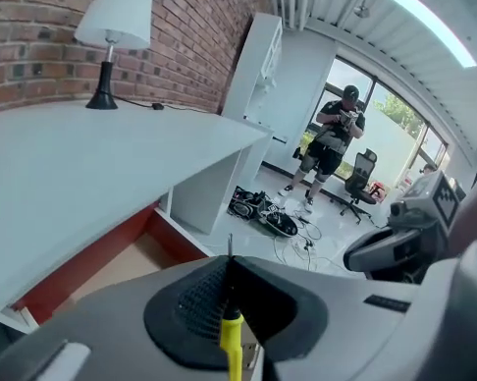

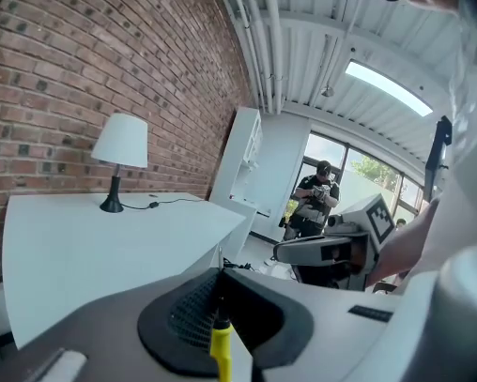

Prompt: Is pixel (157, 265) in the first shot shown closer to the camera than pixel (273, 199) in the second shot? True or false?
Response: True.

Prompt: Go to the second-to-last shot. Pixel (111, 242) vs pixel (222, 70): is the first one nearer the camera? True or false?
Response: True.

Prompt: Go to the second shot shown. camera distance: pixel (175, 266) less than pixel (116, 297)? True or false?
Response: False.

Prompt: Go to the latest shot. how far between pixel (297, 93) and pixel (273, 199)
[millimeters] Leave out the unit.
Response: 2147

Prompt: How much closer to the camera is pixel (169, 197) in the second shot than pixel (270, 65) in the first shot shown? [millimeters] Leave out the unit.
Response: 529

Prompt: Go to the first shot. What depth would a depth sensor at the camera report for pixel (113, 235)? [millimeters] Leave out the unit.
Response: 188

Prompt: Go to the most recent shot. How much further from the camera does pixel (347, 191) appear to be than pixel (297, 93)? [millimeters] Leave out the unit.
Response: 426

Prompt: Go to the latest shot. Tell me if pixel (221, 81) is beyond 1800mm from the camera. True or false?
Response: False.

